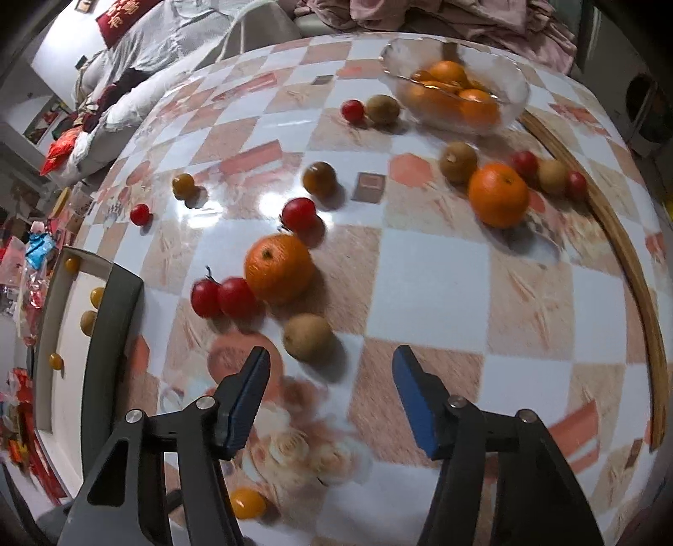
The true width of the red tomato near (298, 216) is 2.1 cm.
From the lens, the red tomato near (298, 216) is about 14.6 cm away.
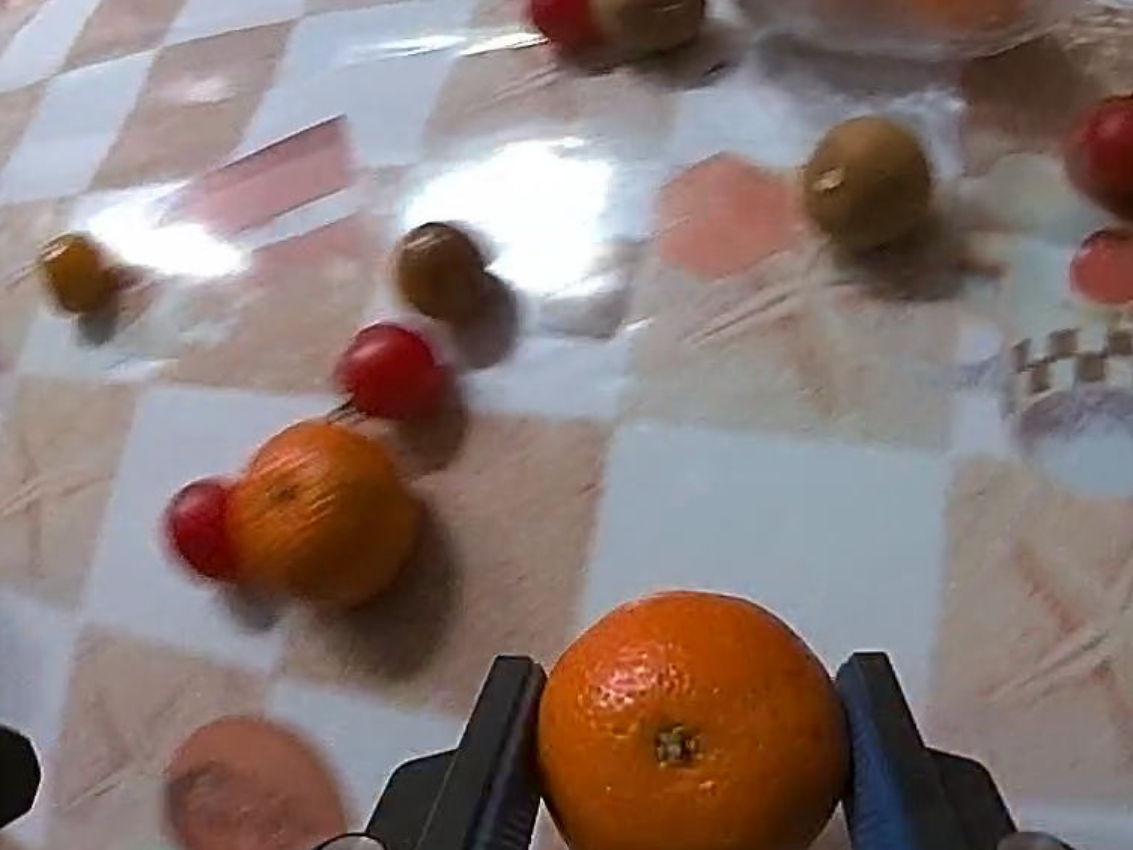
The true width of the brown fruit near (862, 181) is 2.6 cm.
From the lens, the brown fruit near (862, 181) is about 17.0 cm away.
